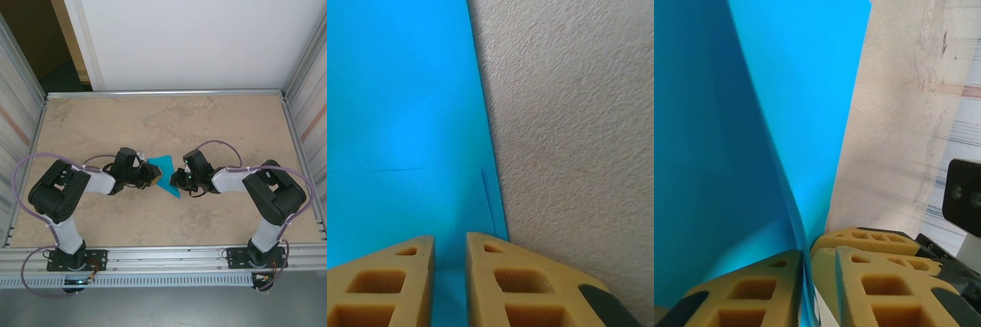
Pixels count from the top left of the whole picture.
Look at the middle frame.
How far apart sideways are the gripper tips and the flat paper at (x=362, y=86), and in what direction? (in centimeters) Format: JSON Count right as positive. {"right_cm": -3}
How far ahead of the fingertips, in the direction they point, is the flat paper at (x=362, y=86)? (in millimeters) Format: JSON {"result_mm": 38}
